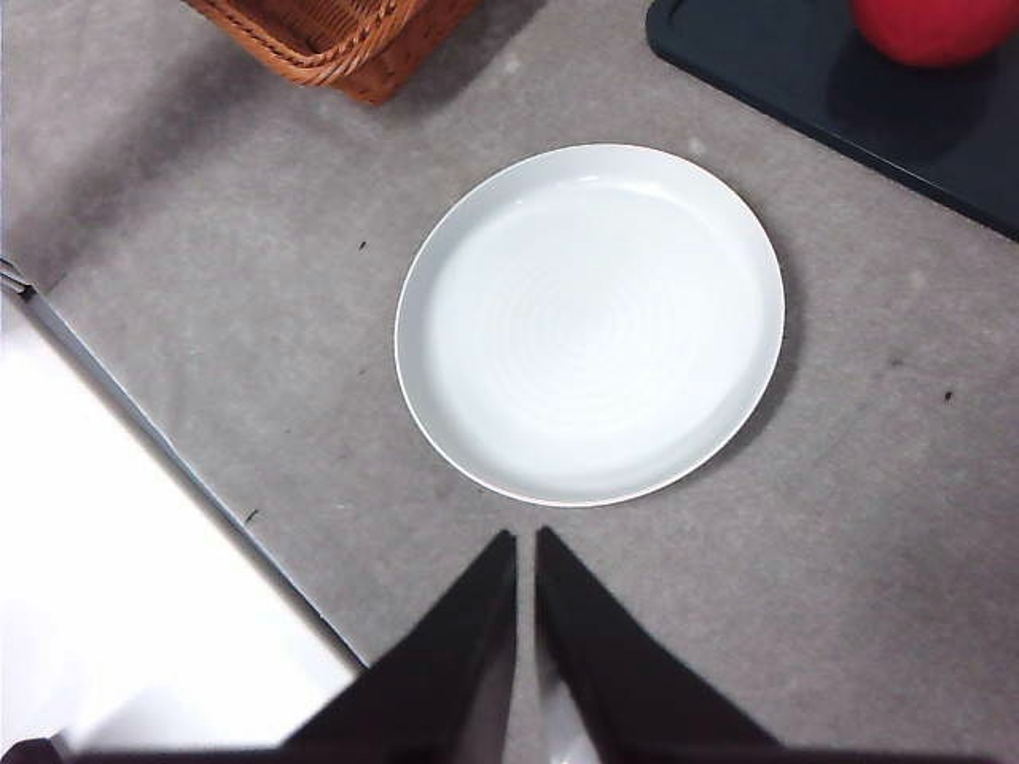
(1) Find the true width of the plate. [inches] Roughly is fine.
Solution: Somewhere near 7 inches.
